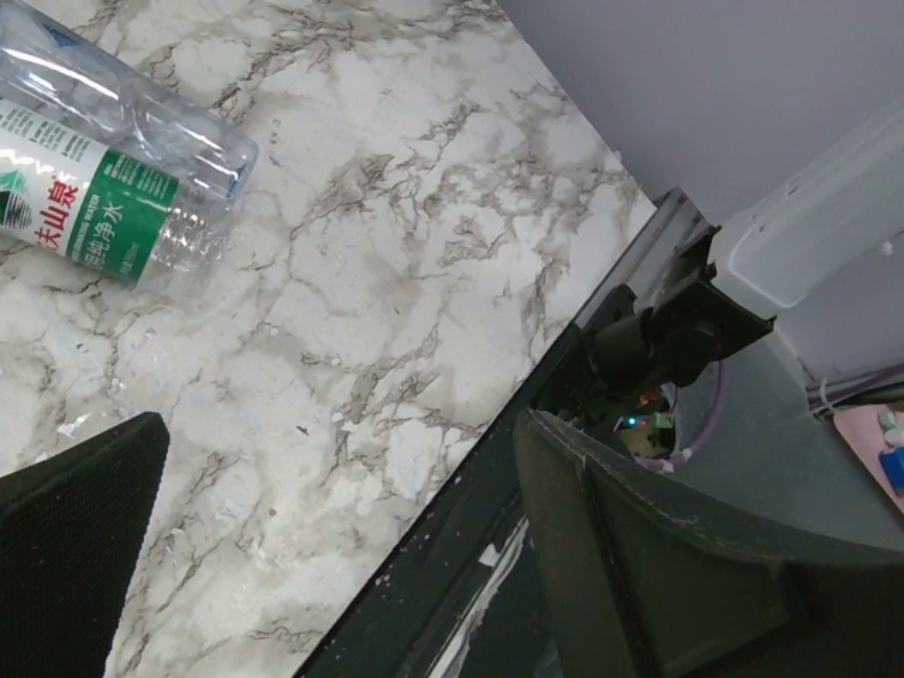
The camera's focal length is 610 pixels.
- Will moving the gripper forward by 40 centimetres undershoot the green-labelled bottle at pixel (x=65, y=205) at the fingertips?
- No
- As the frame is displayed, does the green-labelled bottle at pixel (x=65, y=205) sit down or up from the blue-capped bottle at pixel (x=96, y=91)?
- Down
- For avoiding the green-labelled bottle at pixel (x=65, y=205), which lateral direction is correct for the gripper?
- Right
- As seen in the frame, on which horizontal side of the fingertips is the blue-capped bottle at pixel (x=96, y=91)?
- Left
